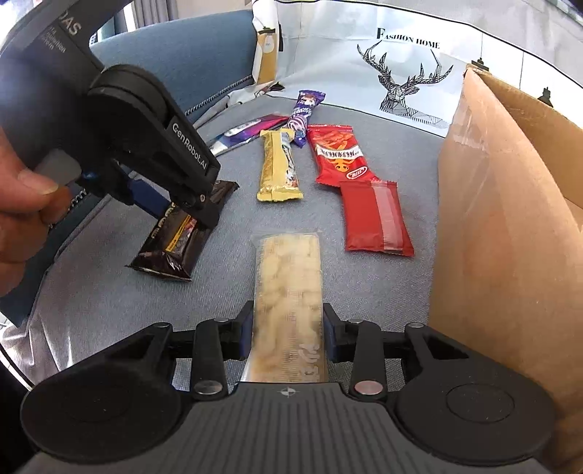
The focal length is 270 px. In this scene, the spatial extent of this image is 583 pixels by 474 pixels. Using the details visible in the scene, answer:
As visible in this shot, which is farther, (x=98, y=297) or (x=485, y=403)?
(x=98, y=297)

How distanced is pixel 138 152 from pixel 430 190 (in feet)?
0.887

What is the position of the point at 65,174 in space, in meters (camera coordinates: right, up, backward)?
(-0.103, 0.032, -0.090)

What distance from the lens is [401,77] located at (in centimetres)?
41.0

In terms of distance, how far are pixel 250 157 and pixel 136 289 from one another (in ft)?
0.613

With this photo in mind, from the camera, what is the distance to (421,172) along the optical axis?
280 millimetres

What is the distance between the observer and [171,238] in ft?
0.623

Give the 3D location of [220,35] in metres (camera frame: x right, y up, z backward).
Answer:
(-0.107, 0.326, -0.322)

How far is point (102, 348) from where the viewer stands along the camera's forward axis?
0.144 metres

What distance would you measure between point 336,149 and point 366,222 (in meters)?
0.120

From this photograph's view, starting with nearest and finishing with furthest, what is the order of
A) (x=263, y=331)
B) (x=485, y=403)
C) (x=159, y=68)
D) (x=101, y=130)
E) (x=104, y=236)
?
(x=485, y=403) < (x=101, y=130) < (x=263, y=331) < (x=104, y=236) < (x=159, y=68)

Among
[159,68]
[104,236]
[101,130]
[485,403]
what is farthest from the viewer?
[159,68]

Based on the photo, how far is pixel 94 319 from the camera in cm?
15.7

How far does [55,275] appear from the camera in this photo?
6.83 inches

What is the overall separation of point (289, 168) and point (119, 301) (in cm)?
18.8

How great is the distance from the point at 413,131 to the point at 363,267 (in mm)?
272

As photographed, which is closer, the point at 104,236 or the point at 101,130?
the point at 101,130

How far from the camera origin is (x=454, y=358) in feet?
0.222

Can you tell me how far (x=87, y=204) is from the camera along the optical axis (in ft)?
0.706

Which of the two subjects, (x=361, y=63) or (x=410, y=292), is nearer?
(x=410, y=292)

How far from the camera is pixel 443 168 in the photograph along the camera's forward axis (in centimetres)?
25.3

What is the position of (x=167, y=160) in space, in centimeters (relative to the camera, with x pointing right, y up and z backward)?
(-5.9, 4.1, -11.9)

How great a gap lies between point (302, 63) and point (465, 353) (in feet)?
1.852
